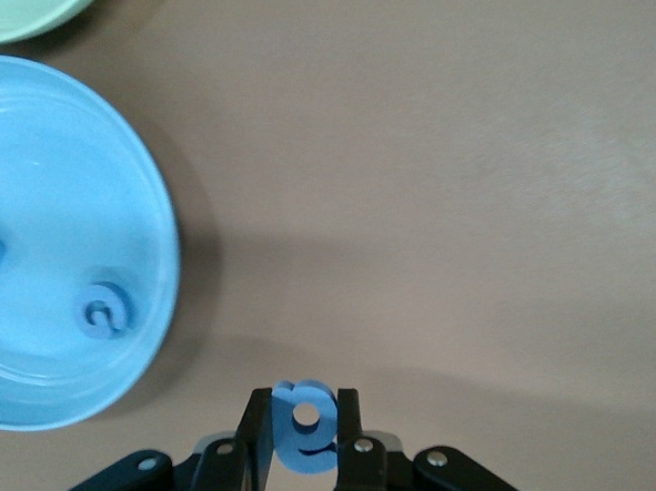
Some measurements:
Distance of the spot at (363, 42) from the lens? I need it in inches. Just the number.
Answer: 8.7
Out of the spot at (169, 111) and the spot at (406, 479), which is closer in?
Answer: spot at (406, 479)
In three-dimensional space, how far apart are the spot at (169, 111) and the spot at (406, 479)? I need it in inches. Just the number.
Answer: 8.4
How much distance separates the camera from the spot at (562, 472)? I need it in inches. Just the number.
Answer: 8.8
At what distance from the camera does the spot at (601, 257) appear? I need it in inches. Just the number.
Answer: 8.3
Say the depth of the spot at (638, 13). I need it in inches. Just the number.
Answer: 7.9
Could you estimate how far the spot at (202, 20) is from the camera? I need it in inches. Just the number.
Answer: 9.1
